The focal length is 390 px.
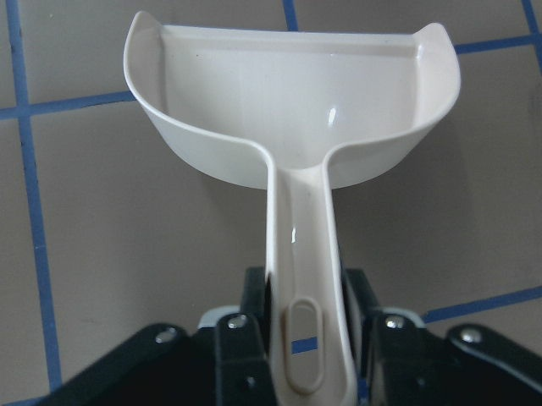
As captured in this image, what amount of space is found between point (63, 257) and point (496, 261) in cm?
37.4

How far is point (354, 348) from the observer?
0.12 meters

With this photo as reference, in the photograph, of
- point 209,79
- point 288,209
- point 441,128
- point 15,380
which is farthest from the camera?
point 441,128

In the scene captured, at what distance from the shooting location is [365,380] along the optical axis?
11.0 centimetres

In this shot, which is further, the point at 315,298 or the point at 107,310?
the point at 107,310

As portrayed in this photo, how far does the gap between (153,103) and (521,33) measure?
14.76 inches

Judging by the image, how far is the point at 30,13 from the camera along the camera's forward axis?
34.9 cm

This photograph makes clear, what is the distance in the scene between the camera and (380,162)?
0.667 feet

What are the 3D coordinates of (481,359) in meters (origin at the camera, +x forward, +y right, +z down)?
(0.094, 0.050, 0.038)

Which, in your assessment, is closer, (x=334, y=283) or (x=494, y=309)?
(x=334, y=283)

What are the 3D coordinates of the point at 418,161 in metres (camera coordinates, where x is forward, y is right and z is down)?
(0.370, 0.136, -0.039)

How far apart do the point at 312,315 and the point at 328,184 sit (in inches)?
2.14

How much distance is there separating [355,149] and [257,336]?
0.360ft

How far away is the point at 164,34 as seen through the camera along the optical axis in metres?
0.25

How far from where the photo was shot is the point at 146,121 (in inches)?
13.54

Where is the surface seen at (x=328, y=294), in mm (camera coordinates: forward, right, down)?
(145, 20, 34)

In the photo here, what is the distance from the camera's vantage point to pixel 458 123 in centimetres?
38.3

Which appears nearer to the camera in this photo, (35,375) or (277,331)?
(277,331)

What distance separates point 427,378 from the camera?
81 mm

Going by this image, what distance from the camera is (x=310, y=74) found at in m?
0.26

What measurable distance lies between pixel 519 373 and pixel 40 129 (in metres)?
0.37

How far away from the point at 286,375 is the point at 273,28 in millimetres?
325

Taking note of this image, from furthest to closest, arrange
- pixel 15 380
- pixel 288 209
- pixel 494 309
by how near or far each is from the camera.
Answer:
pixel 494 309, pixel 15 380, pixel 288 209
